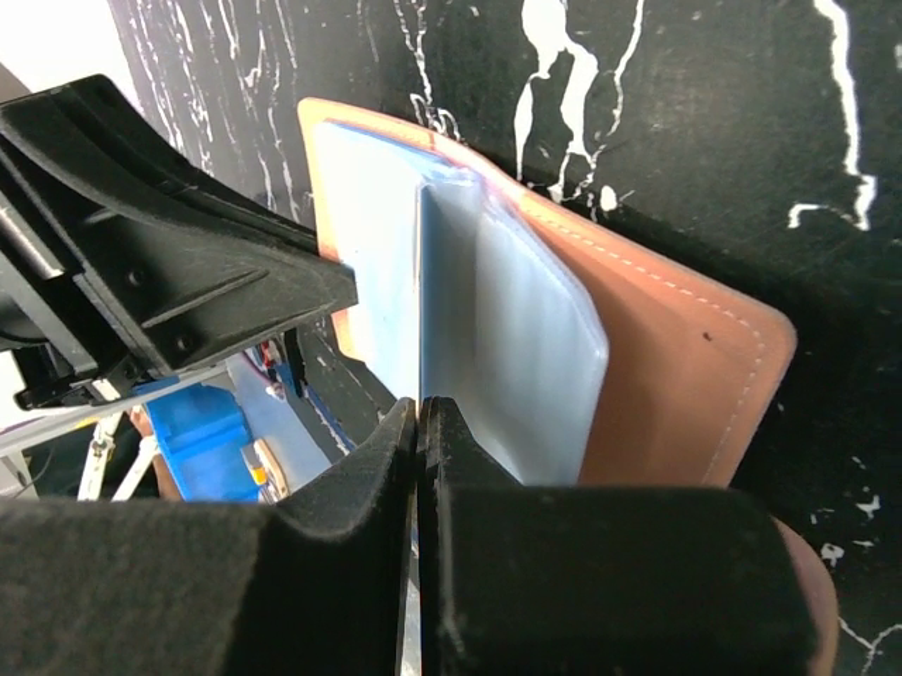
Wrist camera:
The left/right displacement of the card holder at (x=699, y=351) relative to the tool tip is 51 millimeters to the right.
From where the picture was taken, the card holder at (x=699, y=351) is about 96 millimeters away.
